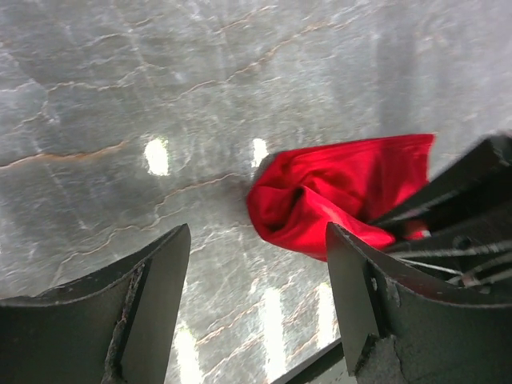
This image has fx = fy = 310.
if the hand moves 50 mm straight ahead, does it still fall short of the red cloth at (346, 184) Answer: yep
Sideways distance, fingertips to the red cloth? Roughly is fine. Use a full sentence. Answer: I need to move sideways to line up with the red cloth, and the move is 65 mm right.
